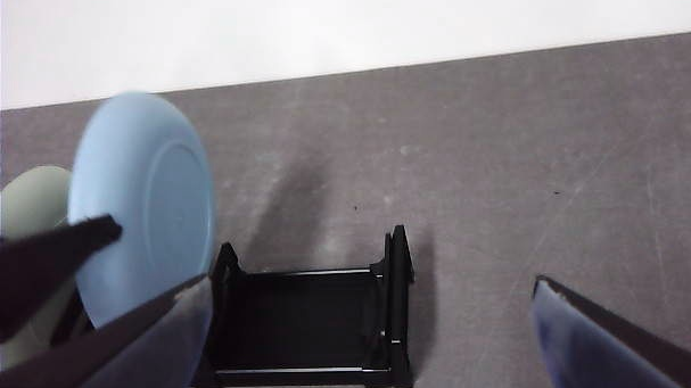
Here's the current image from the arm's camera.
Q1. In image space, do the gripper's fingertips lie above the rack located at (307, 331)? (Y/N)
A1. Y

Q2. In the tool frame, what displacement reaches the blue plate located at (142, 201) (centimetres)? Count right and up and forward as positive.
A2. -15.2, -5.9, 19.9

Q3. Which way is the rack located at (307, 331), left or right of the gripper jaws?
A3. left

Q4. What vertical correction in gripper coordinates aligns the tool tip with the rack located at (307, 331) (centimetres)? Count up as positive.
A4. -23.2

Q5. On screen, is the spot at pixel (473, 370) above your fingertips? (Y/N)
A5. N

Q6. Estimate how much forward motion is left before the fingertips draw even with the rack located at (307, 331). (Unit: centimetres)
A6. 29.1

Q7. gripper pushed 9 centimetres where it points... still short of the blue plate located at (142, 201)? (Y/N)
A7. Y

